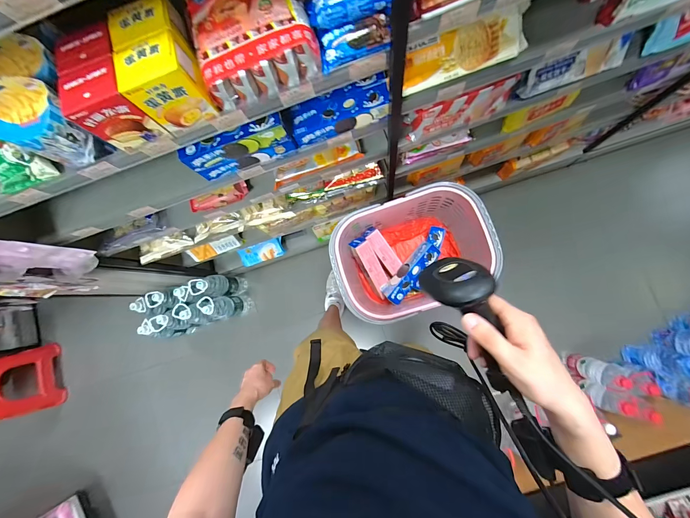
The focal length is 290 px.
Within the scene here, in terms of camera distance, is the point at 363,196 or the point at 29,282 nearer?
the point at 29,282

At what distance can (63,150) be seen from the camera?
1.454ft

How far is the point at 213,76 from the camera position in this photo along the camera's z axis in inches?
16.05

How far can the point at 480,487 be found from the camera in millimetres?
256

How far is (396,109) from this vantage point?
0.548 metres

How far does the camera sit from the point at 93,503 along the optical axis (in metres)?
1.541

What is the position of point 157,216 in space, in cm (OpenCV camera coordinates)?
(-52.0, -11.8, 80.5)

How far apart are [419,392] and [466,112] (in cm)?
63.9

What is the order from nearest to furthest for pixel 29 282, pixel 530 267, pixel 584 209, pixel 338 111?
pixel 338 111, pixel 29 282, pixel 584 209, pixel 530 267

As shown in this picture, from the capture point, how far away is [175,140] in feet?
1.599

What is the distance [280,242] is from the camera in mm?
1343

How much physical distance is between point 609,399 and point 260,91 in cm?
151.5

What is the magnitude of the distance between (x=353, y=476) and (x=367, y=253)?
0.635 metres

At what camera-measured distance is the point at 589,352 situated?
61.29 inches

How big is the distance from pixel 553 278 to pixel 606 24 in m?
1.453

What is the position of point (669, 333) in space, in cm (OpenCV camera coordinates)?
(135.4, 31.2, 121.5)

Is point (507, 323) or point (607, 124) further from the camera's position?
point (607, 124)

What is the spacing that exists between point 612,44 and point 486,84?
1.062ft

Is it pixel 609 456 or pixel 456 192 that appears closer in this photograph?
pixel 609 456

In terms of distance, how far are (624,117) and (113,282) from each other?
2.048 metres

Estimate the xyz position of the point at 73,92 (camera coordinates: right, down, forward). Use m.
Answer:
(-0.364, -0.223, 0.389)

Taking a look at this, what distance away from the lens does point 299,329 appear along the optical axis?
5.294 feet

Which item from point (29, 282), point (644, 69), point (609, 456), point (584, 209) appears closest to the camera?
point (609, 456)
